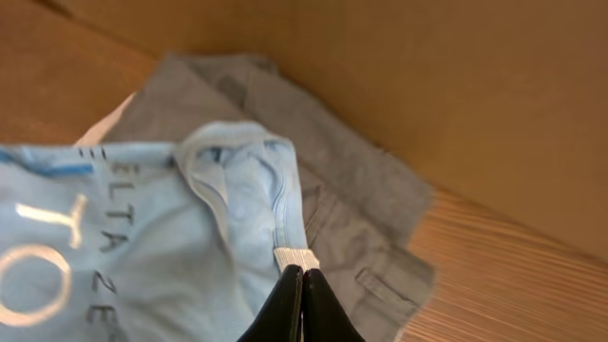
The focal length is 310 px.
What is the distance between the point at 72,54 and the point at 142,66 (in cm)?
6.6

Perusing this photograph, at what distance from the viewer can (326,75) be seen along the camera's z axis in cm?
24.5

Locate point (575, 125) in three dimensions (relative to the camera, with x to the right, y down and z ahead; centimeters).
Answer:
(17.6, -3.0, 19.8)

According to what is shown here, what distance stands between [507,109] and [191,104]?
223 mm

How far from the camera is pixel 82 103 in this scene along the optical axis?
0.30 meters

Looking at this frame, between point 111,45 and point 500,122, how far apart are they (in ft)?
1.22

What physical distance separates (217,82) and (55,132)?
0.17 m

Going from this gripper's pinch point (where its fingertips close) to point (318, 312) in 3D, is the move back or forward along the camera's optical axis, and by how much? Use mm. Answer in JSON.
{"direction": "back", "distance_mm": 31}

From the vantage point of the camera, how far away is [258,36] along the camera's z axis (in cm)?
23.4

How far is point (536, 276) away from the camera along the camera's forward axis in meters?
0.37

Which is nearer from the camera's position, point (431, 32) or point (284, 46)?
point (431, 32)

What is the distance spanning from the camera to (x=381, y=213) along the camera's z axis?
0.846ft

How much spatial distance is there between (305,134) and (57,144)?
22.8 centimetres

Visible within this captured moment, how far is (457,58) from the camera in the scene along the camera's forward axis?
0.605 ft

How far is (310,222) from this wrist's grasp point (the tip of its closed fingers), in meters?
0.14

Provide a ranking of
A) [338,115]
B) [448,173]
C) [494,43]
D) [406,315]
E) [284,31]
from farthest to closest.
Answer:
[448,173]
[338,115]
[406,315]
[284,31]
[494,43]

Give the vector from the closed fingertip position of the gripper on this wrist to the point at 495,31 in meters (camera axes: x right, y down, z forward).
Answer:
(0.101, -0.107, 0.065)

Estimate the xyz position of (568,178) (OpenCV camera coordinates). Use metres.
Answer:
(0.217, 0.005, 0.252)

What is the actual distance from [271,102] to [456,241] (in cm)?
26.6

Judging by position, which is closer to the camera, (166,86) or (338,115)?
(166,86)

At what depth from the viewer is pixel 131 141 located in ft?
0.70

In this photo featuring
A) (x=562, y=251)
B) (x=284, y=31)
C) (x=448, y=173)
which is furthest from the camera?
(x=562, y=251)

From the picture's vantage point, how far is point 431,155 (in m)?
0.30

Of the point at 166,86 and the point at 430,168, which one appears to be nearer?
the point at 166,86

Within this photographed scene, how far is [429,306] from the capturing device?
32.3cm

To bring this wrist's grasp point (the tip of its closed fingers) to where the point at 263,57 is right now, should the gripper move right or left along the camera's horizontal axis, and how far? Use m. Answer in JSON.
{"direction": "left", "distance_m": 0.033}

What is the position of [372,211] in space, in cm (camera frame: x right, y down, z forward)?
(5.6, 3.3, 25.6)
